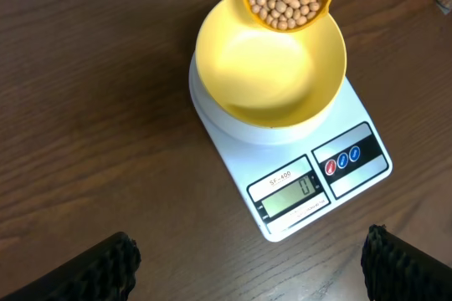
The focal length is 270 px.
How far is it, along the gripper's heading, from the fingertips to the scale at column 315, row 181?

15.6 cm.

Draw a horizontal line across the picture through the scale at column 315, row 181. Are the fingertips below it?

Yes.

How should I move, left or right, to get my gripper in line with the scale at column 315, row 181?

Right.

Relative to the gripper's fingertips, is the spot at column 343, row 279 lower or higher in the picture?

Lower.

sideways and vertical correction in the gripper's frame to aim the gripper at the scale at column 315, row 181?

6.4 cm right / 7.1 cm down.

